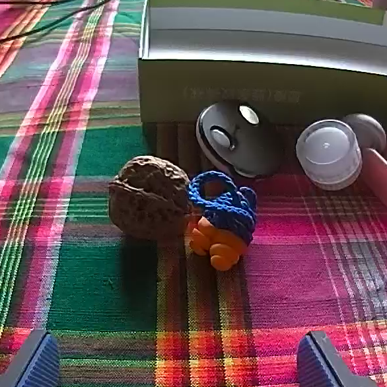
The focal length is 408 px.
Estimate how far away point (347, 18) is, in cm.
28.7
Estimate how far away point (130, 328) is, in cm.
12.9
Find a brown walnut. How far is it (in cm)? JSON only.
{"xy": [149, 197], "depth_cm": 13.7}
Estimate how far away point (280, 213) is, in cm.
16.3
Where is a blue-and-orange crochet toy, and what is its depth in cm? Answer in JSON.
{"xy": [222, 214], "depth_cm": 13.4}
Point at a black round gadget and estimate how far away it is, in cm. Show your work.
Position in the image: (235, 138)
Edges: (202, 111), (275, 172)
Size in the image = √((275 - 202)² + (172 - 111)²) = 95 px
True size ≈ 4.1 cm
Depth = focal length × true size / size in the image = 408 × 4.1 / 95 = 17.6 cm
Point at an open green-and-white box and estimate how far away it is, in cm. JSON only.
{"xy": [311, 75], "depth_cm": 18.2}
